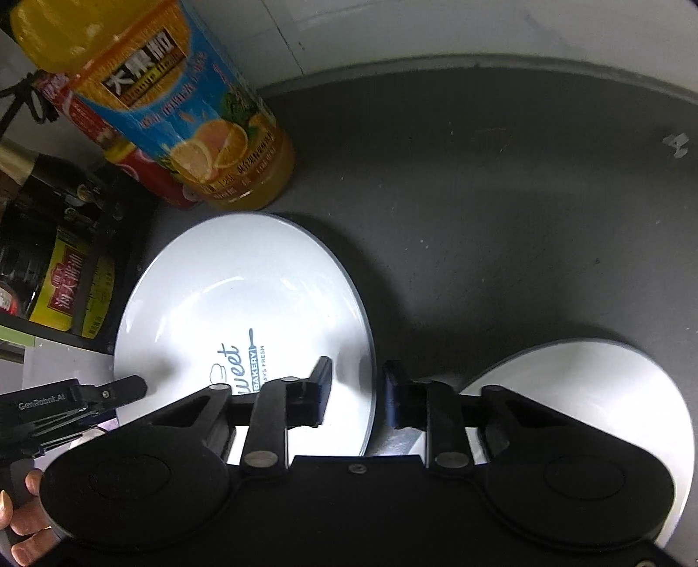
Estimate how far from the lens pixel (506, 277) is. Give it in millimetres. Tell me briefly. From the viewpoint of this photo, pixel (506, 277) is 172 mm away.
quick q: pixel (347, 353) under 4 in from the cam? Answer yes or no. no
